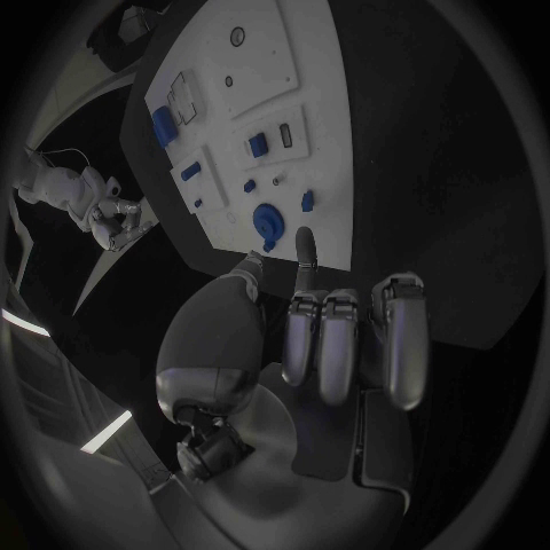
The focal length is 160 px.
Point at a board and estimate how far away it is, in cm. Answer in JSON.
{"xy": [321, 116], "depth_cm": 13.4}
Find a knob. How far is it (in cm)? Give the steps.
Position in the image: (266, 219)
Opposite edges: (258, 231), (284, 220)
Apparent size = √((284 − 258)² + (231 − 220)²) = 28 px
Physical size ≈ 4.9 cm
Depth = focal length × physical size / apparent size = 160 × 4.9 / 28 = 28.0 cm
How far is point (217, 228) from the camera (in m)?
0.377
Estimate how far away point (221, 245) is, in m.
0.418
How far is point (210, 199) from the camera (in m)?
0.295
